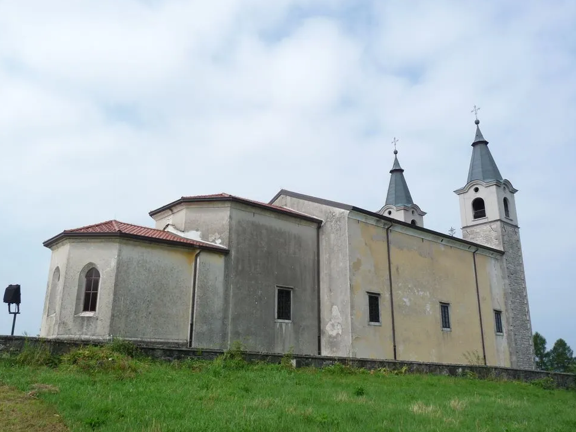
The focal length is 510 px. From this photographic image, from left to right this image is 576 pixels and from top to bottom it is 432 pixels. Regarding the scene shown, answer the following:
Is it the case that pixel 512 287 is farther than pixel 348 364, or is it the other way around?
pixel 512 287

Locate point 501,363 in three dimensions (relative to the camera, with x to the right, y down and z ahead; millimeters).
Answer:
(11963, 8274, 28733)

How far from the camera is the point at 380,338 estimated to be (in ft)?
73.4

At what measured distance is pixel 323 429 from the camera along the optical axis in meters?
8.54

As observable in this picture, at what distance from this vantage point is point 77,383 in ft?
34.7

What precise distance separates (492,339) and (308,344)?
42.5ft

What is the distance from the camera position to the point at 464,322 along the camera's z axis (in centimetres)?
2708

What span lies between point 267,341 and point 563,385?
514 inches

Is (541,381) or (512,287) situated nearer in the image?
(541,381)

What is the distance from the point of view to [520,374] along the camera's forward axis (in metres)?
20.7

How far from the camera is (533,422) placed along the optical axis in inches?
411

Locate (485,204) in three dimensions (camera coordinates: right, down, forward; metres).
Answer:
(12.56, -0.74, 32.70)

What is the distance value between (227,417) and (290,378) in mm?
5161

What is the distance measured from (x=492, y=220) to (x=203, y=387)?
2539 cm

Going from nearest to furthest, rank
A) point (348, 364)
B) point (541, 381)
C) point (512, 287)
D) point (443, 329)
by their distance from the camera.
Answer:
point (348, 364), point (541, 381), point (443, 329), point (512, 287)

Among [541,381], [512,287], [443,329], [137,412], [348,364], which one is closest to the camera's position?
[137,412]

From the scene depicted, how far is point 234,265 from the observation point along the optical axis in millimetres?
19568

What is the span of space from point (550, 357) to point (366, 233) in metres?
62.2

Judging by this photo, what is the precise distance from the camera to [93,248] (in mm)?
17607

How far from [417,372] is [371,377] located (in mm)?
3017

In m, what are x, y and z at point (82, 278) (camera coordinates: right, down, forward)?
(-6.95, 2.12, 17.46)

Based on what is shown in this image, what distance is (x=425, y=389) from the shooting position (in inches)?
565
